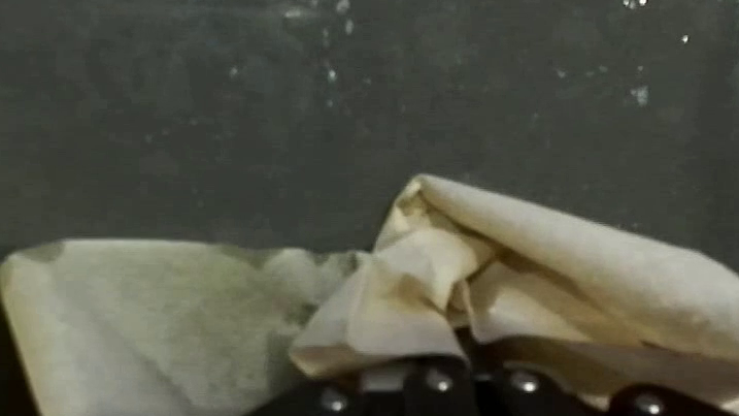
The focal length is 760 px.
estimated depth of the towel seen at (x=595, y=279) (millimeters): 148
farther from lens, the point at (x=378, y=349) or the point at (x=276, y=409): point at (x=378, y=349)
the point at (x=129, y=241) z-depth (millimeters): 155
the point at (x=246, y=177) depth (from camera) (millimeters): 160
